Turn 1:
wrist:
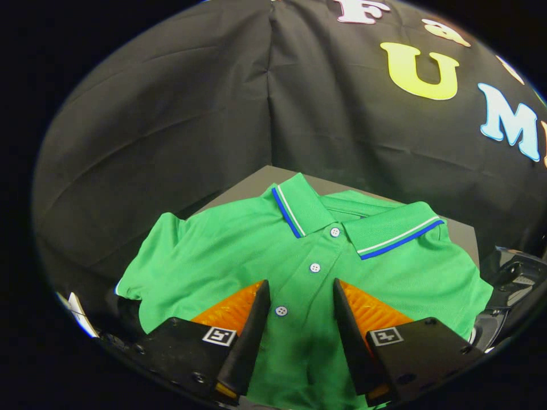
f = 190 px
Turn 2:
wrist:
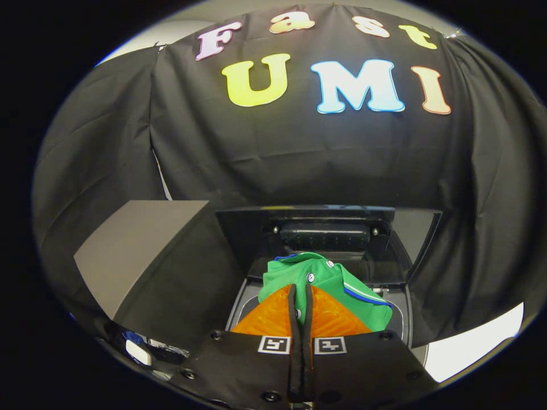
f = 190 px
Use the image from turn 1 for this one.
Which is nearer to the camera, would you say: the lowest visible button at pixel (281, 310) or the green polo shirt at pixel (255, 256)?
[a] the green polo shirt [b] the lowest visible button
b

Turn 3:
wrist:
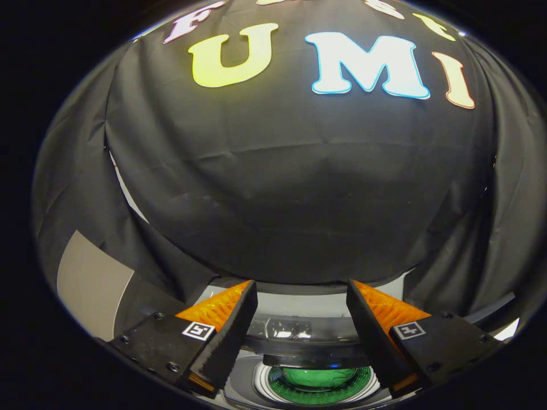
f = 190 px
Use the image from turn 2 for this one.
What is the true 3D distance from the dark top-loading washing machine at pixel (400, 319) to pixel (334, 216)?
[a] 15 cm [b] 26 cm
b

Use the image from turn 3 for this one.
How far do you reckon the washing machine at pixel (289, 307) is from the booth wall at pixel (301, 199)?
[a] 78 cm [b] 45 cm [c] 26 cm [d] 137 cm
a

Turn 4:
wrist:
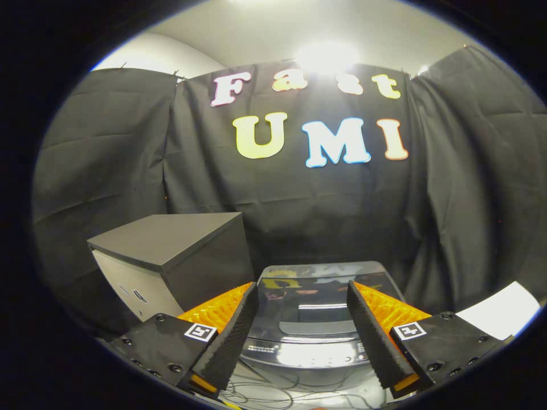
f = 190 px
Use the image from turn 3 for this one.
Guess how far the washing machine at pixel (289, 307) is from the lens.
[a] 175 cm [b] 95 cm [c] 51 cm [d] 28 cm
b

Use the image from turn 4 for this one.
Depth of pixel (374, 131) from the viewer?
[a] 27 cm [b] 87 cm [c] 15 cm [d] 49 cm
b

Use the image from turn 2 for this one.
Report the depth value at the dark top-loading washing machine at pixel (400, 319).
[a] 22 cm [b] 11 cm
a

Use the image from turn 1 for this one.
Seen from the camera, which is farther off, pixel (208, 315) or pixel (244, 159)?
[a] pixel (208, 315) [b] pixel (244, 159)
b

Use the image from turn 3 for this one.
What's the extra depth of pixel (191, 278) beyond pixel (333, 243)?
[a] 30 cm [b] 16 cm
a

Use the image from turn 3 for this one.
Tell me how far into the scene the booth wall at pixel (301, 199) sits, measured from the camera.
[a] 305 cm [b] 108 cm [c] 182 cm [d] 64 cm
d

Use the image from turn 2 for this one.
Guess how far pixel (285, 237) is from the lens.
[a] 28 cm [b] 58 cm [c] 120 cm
a

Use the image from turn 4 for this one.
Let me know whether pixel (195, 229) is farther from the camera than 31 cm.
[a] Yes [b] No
a

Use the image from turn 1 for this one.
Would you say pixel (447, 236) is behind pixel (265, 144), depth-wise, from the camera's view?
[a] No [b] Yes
a

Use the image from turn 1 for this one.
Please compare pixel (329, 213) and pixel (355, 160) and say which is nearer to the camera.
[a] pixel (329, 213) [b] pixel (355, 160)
a

